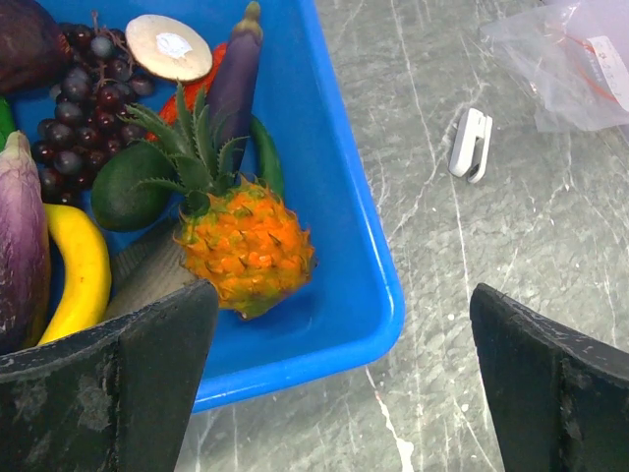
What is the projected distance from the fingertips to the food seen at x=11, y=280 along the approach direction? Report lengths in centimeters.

Roughly 7.6 cm

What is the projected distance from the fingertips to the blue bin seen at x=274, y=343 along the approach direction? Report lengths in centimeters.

Roughly 9.1 cm

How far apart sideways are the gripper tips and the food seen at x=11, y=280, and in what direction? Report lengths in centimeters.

Left: 23.3 cm

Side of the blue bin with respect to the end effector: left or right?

Left

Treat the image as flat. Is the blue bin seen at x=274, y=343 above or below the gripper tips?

Below

